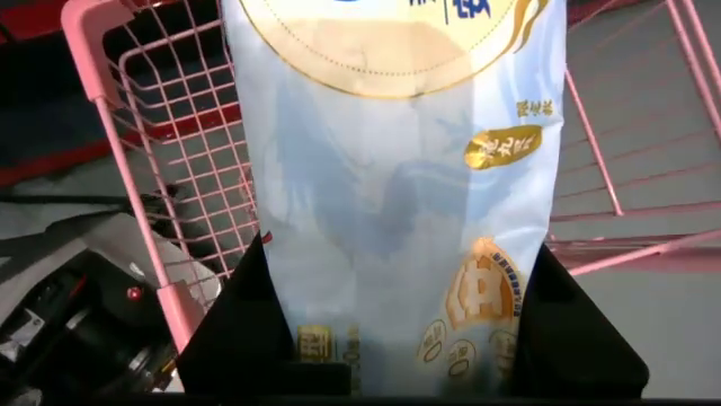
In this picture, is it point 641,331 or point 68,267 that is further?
point 641,331

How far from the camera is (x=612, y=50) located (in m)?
1.115

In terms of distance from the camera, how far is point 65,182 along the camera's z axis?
0.937m

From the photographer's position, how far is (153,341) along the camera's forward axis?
76.2 centimetres

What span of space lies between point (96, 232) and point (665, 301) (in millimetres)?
1495

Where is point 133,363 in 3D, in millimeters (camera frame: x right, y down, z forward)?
(-448, 322, 757)

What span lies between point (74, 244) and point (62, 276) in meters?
0.076

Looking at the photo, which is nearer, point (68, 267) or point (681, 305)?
point (68, 267)

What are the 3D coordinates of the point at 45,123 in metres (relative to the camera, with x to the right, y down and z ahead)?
(-0.718, -0.191, 0.868)

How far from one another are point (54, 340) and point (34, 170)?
43.7 centimetres

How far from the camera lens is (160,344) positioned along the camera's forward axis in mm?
790

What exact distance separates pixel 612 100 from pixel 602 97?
3.4 centimetres

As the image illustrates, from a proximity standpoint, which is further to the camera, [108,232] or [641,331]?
[641,331]

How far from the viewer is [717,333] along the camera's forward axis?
111.0cm

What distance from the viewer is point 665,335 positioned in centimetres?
109.0

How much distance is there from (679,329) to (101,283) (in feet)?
5.010

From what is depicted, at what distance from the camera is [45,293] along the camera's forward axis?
0.741 m

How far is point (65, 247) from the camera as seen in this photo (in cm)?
72.6

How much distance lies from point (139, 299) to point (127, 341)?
9.3cm

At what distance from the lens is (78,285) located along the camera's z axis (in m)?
0.738

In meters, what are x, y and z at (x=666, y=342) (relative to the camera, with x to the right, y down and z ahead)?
(0.922, 0.404, 1.089)
